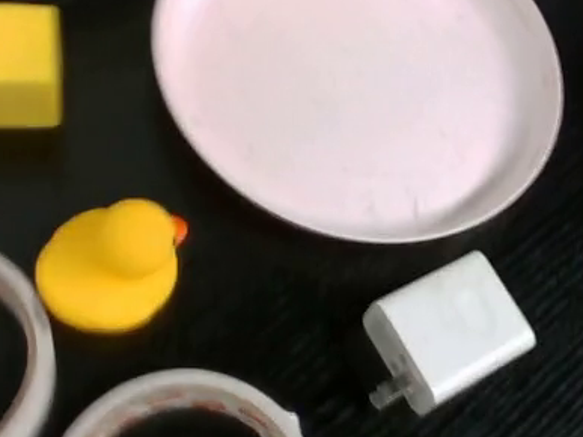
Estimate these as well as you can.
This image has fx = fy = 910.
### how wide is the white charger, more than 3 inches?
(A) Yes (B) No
B

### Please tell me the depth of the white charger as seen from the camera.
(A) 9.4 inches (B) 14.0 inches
B

